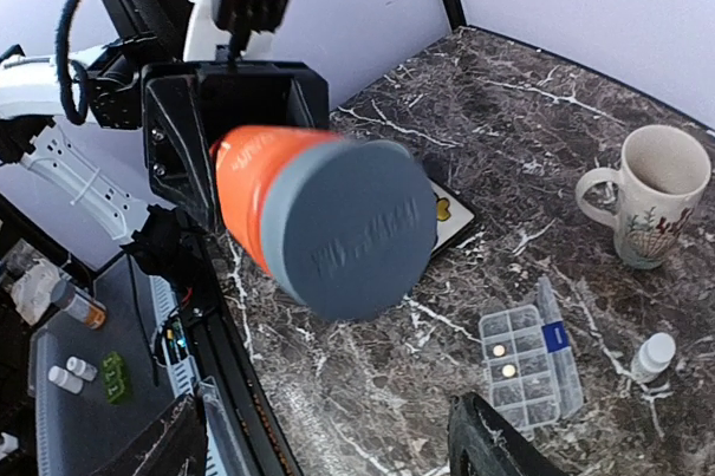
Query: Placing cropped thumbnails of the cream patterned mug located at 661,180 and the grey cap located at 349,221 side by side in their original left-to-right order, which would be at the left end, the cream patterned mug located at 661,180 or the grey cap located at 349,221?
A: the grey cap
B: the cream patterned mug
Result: A: the grey cap
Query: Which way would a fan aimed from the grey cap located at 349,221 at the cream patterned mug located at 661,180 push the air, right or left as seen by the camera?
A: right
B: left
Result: A: right
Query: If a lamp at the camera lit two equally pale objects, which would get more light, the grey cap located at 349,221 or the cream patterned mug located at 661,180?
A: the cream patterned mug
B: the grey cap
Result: B: the grey cap
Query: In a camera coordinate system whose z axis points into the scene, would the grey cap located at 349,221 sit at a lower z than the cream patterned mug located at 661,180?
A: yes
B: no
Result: A: yes
